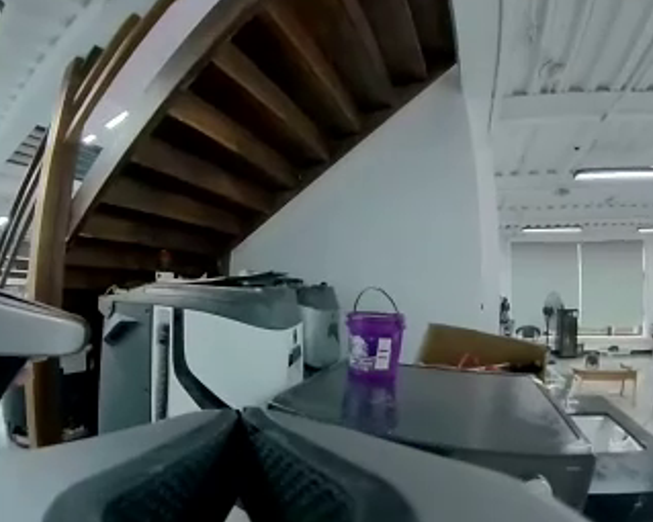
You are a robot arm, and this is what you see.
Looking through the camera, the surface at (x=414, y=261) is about 6 feet away.
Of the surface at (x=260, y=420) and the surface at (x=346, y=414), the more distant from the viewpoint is the surface at (x=346, y=414).
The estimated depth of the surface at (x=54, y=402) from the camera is 4 feet.
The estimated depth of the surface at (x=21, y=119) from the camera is 6 feet.
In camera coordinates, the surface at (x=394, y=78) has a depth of 6 feet.
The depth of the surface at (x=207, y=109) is 4 feet.
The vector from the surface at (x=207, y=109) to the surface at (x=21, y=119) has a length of 7 feet.
